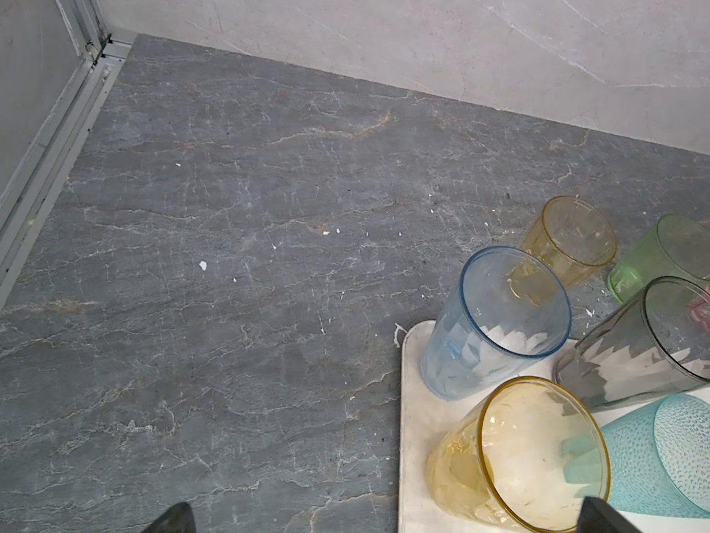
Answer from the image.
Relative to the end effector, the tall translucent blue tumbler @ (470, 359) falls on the right.
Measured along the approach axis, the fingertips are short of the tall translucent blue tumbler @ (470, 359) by 170 millimetres.
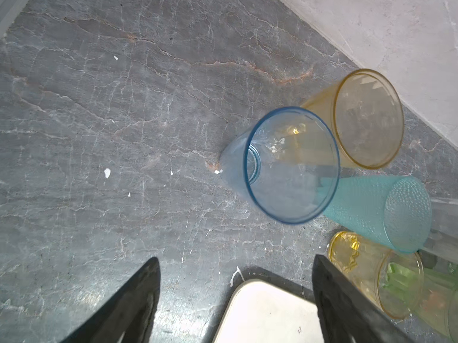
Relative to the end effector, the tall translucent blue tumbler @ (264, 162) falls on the right.
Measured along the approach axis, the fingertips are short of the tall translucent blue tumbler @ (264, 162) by 198 millimetres.
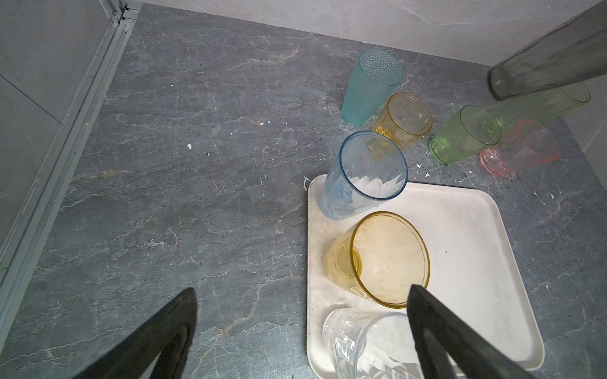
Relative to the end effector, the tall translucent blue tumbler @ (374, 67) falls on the right.
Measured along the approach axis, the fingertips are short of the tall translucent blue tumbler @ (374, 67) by 351 millimetres.
